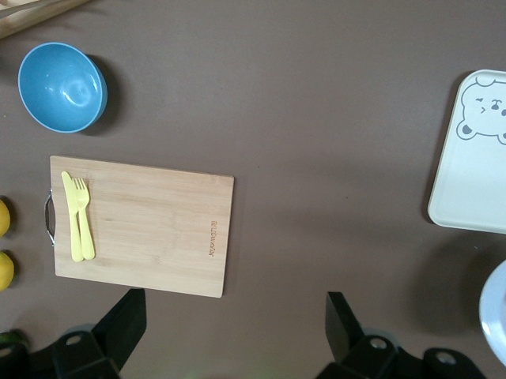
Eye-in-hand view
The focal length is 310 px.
- Find any board. Give the pixel, then the depth in millimeters. (Use NOT_FOUND if it's out of view.)
- (150,228), 563 millimetres
